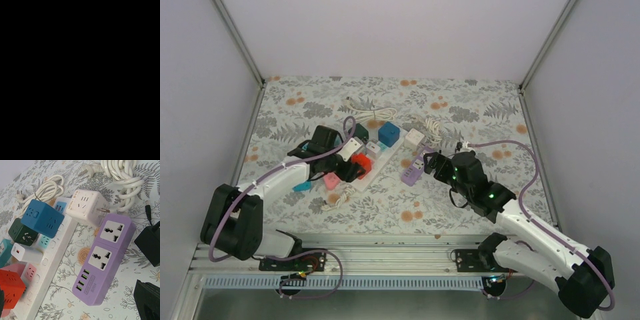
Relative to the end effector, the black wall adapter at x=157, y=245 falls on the right.
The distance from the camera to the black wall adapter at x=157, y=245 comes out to 7 in.
